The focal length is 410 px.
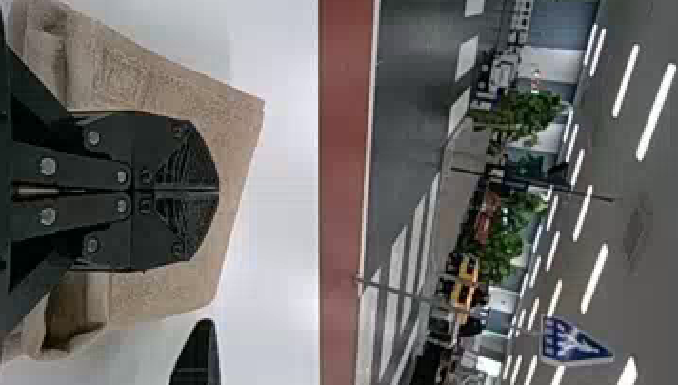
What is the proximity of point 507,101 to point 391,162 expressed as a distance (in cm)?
577.7

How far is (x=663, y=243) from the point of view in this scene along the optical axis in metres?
4.123

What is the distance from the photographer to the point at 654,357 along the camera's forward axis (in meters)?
3.768

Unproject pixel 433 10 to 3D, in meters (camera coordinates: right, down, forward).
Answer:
(1.010, -1.945, 4.346)

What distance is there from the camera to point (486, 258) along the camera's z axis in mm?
10245

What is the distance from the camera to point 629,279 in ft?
15.975

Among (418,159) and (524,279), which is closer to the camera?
(418,159)

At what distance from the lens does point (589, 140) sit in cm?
923.2

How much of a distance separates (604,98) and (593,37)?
4003 mm

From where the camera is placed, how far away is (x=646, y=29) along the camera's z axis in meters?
6.551

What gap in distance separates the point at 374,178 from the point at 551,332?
74.02 inches

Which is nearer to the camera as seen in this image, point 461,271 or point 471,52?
point 471,52

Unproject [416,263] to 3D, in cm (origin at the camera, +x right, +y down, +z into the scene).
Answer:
(120.0, 110.7, 635.4)

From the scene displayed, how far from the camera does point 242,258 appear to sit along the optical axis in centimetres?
44.9

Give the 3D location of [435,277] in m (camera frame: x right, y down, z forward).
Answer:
(2.024, 1.780, 8.585)

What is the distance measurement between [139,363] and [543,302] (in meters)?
11.347

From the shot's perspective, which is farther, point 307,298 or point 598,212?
point 598,212

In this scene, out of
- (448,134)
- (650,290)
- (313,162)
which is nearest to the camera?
(313,162)

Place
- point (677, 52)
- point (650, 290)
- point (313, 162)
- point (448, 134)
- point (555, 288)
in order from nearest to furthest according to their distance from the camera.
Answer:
point (313, 162)
point (650, 290)
point (677, 52)
point (448, 134)
point (555, 288)

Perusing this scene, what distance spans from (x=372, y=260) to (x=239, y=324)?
3.740 meters

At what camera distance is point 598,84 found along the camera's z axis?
31.244 ft

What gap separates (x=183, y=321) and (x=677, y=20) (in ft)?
23.271

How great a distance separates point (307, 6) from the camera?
457mm
